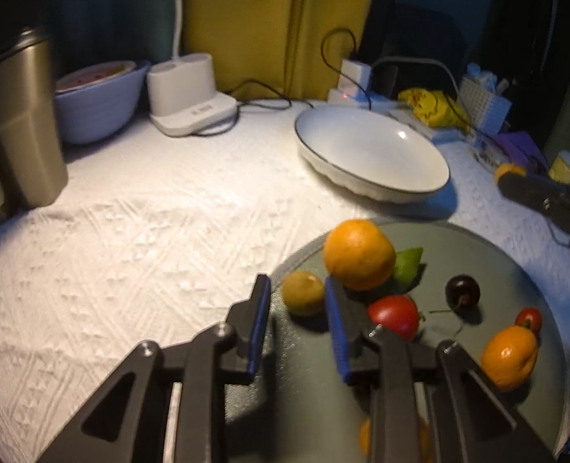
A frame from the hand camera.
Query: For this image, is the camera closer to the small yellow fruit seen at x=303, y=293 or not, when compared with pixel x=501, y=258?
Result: yep
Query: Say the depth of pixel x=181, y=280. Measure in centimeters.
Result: about 14.6 centimeters
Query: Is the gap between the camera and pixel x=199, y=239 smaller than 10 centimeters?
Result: nope
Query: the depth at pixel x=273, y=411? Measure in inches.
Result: about 4.0 inches
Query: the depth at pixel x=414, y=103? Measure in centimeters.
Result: about 33.9 centimeters
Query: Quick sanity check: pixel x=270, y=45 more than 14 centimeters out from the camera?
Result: yep
